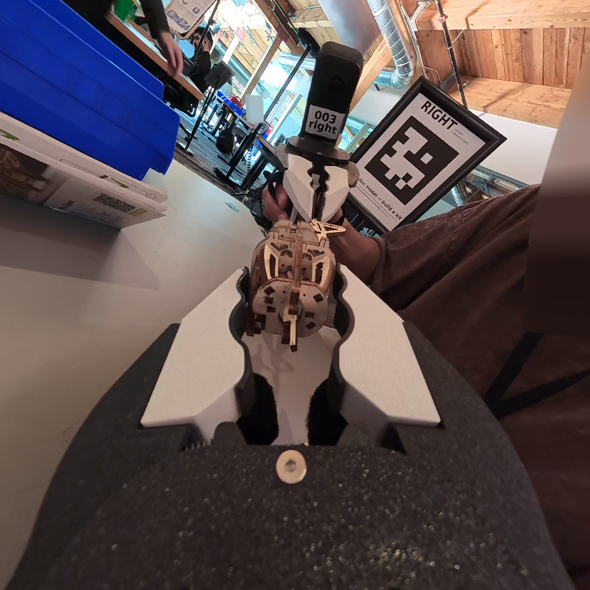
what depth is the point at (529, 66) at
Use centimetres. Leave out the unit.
295.4
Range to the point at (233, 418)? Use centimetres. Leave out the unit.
7.1
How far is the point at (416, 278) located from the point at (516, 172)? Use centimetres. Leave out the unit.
368.7
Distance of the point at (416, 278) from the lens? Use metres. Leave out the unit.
0.431
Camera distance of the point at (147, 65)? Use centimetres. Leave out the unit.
121.2
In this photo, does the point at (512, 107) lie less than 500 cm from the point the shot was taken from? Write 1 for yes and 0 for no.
1
